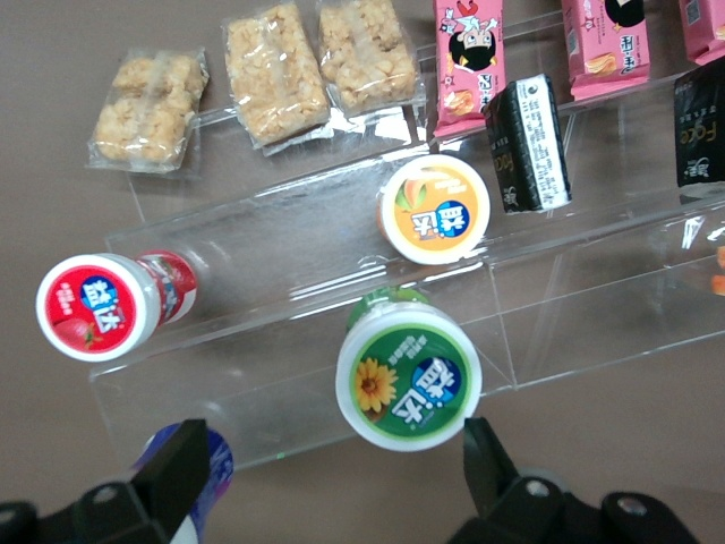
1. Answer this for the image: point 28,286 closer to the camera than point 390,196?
No.
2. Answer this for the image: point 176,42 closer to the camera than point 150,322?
No.
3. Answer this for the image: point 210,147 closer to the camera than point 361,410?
No.
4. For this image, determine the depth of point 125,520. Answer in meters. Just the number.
0.087
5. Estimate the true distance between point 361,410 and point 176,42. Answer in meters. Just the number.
0.361
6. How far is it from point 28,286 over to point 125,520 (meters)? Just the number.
0.393
